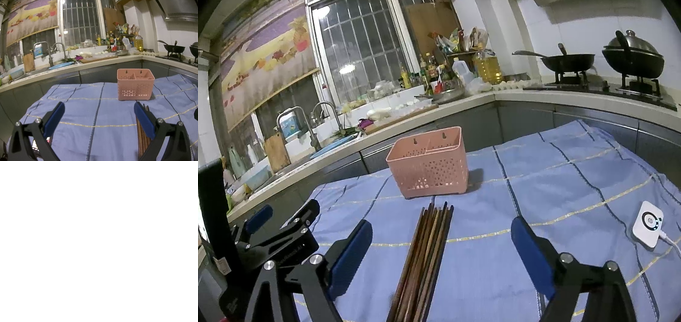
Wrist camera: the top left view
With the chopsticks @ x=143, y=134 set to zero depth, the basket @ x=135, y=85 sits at 5.3 inches.
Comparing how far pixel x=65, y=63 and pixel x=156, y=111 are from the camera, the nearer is pixel x=156, y=111.
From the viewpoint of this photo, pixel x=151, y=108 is 11.0 inches away.
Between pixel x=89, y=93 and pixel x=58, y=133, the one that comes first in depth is pixel x=58, y=133.
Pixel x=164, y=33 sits 33.6 inches from the camera.
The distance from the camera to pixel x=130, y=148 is 6.3 inches.
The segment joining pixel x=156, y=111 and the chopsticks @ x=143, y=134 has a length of 5.1 inches.
